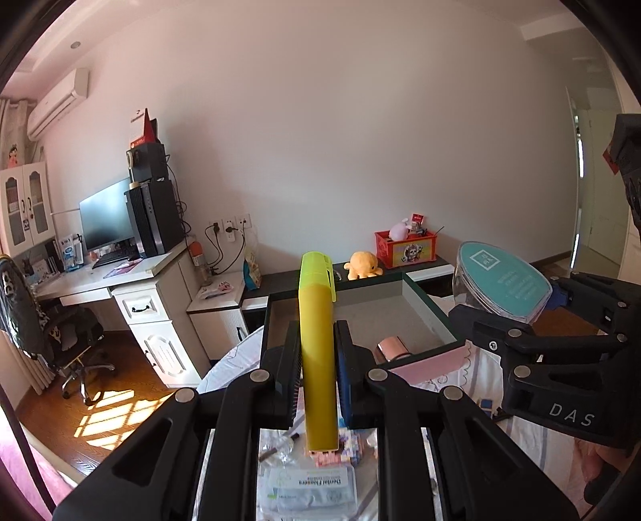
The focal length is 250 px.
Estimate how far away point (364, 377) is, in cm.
7.6
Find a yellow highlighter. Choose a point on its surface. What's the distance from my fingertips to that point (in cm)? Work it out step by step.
Where the fingertips would meet: at (315, 328), depth ~ 13.1 cm
Yellow highlighter: at (317, 345), depth ~ 9.2 cm
Ahead = object depth - fingertip depth = 9.2 - 13.1 = -3.9 cm
Right of the fingertips ~ 0.1 cm
Down from the fingertips ~ -0.3 cm
Straight-line distance = sqrt(ahead**2 + right**2 + down**2) = sqrt((-3.9)**2 + 0.1**2 + (-0.3)**2) = 3.9 cm
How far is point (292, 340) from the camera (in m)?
0.097
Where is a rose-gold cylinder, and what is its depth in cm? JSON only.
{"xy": [393, 348], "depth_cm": 31.5}
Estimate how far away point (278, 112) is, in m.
1.186
